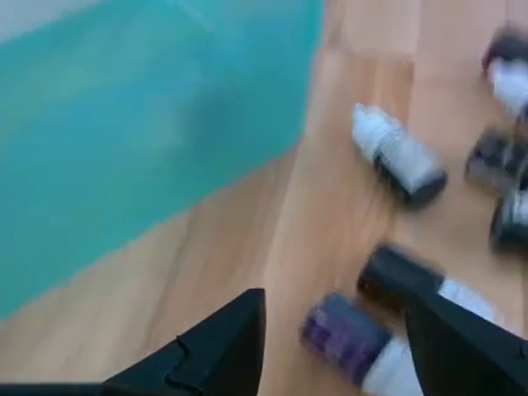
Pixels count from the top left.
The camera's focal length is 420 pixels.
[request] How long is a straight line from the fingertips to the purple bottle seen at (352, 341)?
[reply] About 14 millimetres
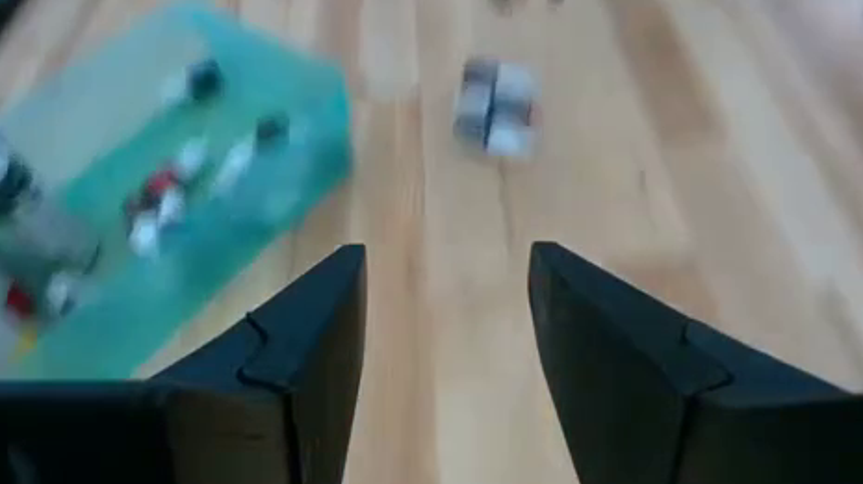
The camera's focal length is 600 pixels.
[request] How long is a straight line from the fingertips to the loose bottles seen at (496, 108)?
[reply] About 272 millimetres
